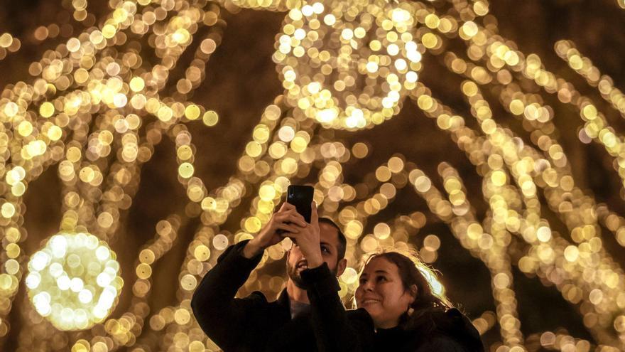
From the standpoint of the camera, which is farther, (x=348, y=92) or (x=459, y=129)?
(x=459, y=129)

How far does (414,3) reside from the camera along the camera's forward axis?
13.3 meters

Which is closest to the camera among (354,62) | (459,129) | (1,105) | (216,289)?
(216,289)

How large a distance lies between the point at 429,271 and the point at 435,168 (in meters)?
9.46

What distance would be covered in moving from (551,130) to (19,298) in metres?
4.15

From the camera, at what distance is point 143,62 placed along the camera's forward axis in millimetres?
13156

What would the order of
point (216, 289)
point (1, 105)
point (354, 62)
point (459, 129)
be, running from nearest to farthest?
point (216, 289), point (354, 62), point (1, 105), point (459, 129)

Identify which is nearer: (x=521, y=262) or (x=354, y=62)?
(x=354, y=62)

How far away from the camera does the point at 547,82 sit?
1333 cm

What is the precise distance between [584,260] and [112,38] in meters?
3.86

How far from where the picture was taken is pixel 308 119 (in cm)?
1362

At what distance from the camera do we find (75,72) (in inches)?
478

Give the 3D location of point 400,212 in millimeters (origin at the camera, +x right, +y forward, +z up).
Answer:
(723, 15227, -302)

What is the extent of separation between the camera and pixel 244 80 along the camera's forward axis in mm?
14992

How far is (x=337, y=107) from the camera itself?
9.40 m

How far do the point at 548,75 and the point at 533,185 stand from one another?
0.83 metres

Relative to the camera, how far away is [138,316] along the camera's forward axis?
1430 cm

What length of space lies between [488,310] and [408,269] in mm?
10133

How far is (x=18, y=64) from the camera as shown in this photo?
1305 centimetres

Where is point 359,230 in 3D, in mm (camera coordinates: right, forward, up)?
(367, 14687, -426)

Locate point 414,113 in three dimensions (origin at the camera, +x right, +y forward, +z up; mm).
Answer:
(855, 15617, 524)

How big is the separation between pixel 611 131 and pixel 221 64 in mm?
3373

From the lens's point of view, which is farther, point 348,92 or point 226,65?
point 226,65
